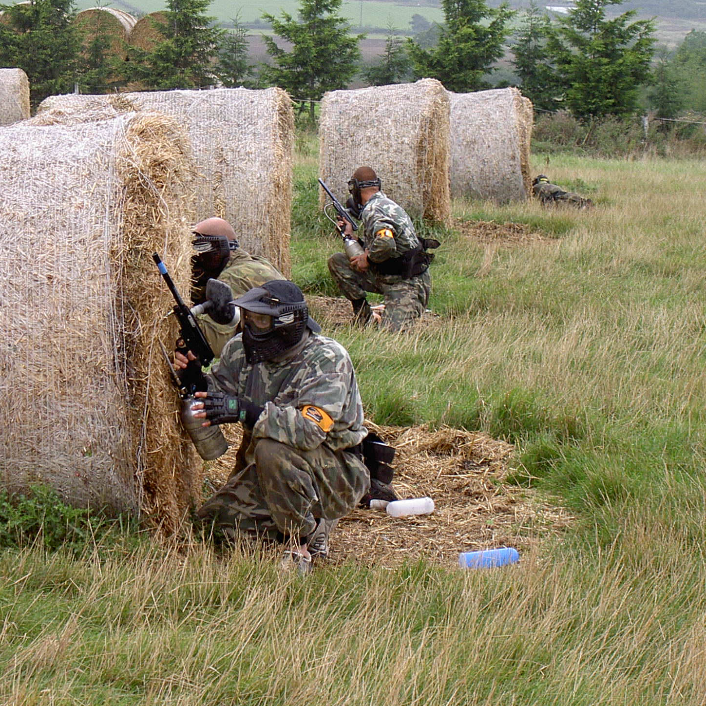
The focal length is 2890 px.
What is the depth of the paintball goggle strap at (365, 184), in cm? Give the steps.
Edge pixels: (347, 185), (381, 182)
True size ≈ 22.5 cm
Apparent size = √((381 − 347)² + (185 − 182)²) = 34 px
Distance = focal length × true size ÷ apparent size = 2890 × 22.5 ÷ 34 = 1912.5 cm
